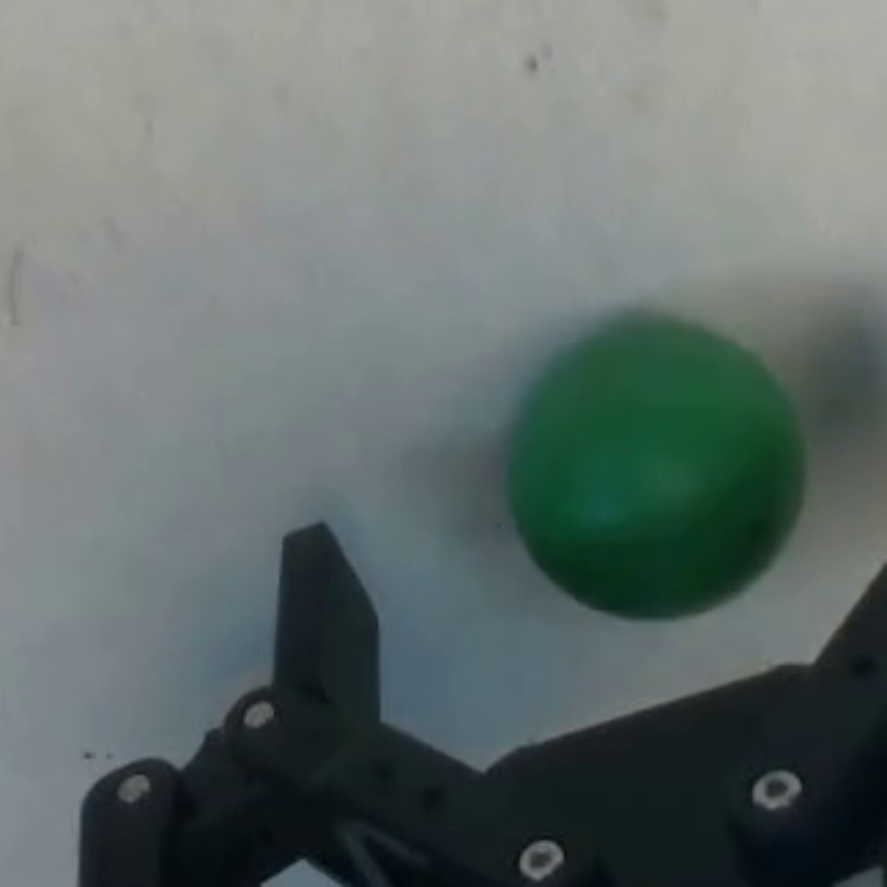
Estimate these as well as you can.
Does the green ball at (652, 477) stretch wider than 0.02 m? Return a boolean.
True
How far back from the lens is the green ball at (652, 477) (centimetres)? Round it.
Around 22 cm.
